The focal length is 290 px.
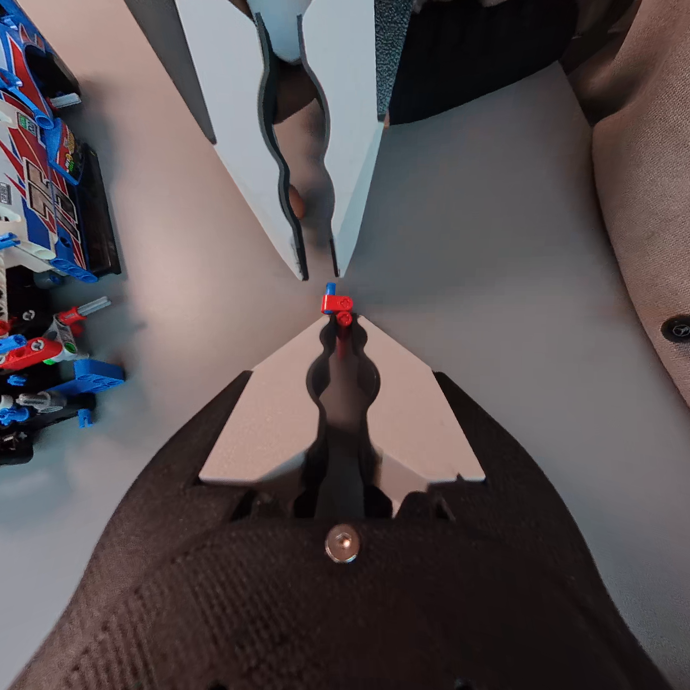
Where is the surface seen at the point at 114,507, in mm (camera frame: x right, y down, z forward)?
(-106, 75, 133)

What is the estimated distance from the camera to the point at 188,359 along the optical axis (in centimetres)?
15.2

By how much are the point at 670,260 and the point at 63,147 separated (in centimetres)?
32.2

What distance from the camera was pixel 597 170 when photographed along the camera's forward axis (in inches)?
6.70

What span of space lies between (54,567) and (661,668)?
25.3cm

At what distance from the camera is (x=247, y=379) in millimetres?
92

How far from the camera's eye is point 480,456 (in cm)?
6.9

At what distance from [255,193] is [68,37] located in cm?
26.8

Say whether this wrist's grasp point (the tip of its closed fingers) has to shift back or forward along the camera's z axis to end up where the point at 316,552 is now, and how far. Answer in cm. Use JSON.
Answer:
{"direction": "back", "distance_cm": 10.4}

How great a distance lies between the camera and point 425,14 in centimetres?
19.1

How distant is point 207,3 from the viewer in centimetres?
9.5

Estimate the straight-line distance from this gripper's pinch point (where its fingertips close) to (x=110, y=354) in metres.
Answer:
0.126

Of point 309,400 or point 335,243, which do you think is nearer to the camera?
point 309,400

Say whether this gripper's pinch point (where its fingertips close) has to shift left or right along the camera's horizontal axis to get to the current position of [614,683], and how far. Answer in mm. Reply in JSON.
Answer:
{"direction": "right", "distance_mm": 35}

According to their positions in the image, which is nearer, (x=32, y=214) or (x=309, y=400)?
(x=309, y=400)

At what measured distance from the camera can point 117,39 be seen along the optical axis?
22.2 cm

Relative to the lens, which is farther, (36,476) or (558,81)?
(558,81)

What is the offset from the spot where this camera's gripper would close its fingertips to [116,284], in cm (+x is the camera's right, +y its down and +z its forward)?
(-13.1, -2.0, 1.3)

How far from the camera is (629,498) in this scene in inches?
5.10

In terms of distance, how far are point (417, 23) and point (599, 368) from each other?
9.49 inches

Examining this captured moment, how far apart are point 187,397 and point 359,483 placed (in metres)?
0.096

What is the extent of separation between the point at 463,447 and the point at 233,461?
0.056 m

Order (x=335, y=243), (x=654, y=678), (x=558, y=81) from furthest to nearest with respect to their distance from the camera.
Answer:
(x=558, y=81), (x=335, y=243), (x=654, y=678)

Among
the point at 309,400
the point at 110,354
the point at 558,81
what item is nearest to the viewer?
the point at 309,400

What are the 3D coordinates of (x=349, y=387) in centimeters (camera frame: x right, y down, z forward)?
(0.2, 2.1, 14.7)

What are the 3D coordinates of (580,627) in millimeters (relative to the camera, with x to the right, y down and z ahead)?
(34, 40, 41)

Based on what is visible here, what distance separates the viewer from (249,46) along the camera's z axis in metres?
0.100
